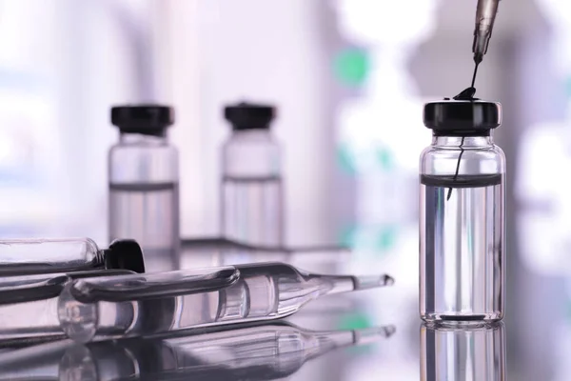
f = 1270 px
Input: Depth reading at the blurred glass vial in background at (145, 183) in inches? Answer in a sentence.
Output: It's 10.8 in away.
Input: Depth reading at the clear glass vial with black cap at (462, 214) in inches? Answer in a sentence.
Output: It's 8.2 in away.
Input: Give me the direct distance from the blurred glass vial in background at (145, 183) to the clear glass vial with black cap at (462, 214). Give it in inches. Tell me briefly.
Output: Around 3.5 in, point to point.
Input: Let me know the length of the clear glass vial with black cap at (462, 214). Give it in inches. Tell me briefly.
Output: close to 1.4 in
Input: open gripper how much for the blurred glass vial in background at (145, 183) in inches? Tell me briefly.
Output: About 0.6 in across.
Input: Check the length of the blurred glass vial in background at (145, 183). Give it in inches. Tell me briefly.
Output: Around 1.4 in long.
